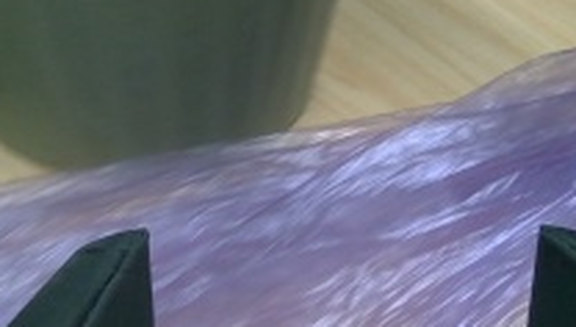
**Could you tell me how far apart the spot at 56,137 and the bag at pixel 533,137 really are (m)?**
Around 0.196 m

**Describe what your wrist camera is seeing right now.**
A shiny, crinkled sheet of purple translucent plastic fills the lower part of the view between two dark gripper fingers, with a dark greenish-grey rounded object behind it on a light wood surface.

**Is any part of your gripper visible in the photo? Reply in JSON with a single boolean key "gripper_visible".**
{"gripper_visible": true}

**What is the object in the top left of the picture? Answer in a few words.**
A dark greenish-grey rounded object, possibly a container

